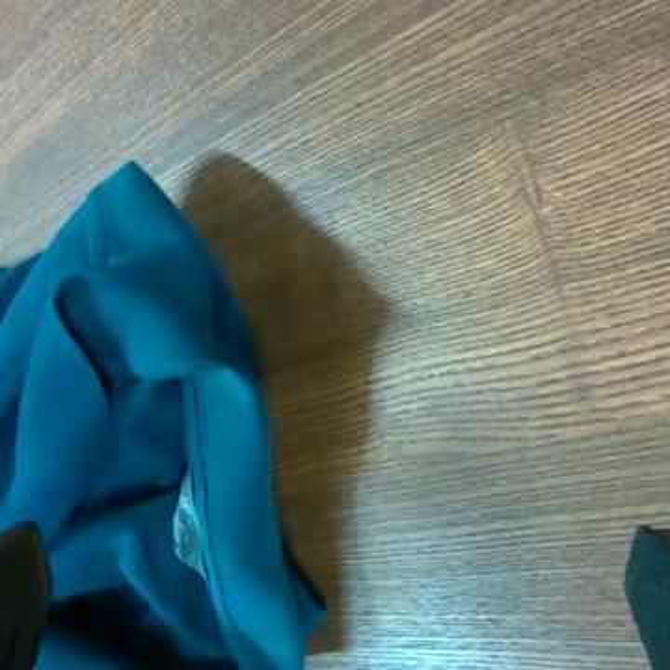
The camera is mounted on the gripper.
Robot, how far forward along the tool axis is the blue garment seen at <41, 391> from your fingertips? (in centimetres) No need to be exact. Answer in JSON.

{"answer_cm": 11}

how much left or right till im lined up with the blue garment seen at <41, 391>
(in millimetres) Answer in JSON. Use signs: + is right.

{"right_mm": -110}

